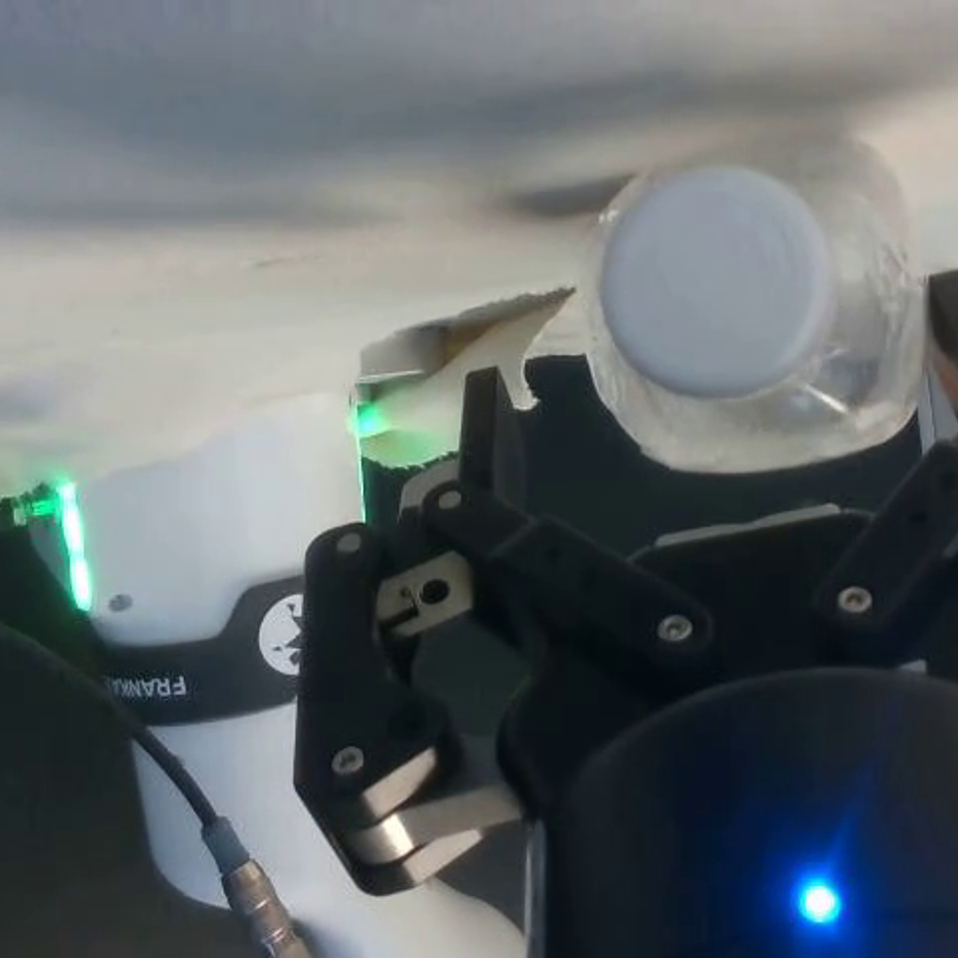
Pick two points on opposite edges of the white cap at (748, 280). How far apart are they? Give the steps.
True span ≈ 3.2 cm
Opposite edges: (599, 293), (831, 273)
Span in the image = √((831 - 599)² + (293 - 273)²) = 233 px
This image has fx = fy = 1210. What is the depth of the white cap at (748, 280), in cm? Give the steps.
Depth = focal length × true span / span in the image = 1210 × 3.2 / 233 = 16.6 cm
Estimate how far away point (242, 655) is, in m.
0.538
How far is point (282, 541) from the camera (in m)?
0.545
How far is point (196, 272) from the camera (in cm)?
28.1
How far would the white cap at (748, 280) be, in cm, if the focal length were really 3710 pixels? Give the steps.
Depth = focal length × true span / span in the image = 3710 × 3.2 / 233 = 51.0 cm
